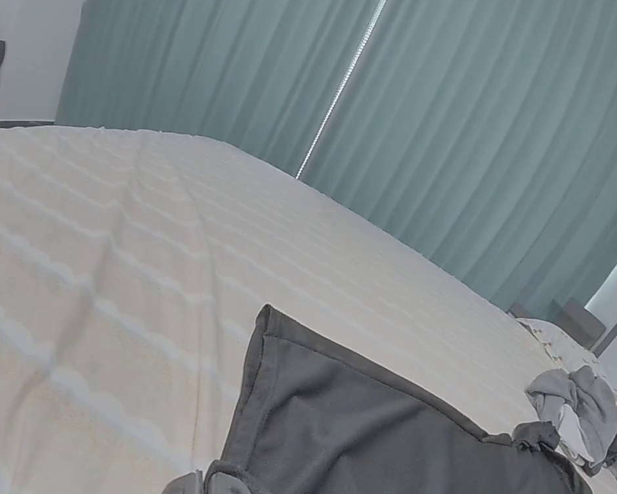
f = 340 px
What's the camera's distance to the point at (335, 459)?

21.9 centimeters

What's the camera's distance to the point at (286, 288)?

43.8 centimeters

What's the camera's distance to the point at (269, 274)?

44.9 centimeters

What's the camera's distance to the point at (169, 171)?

63.1 centimeters

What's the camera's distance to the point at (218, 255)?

41.7 centimeters

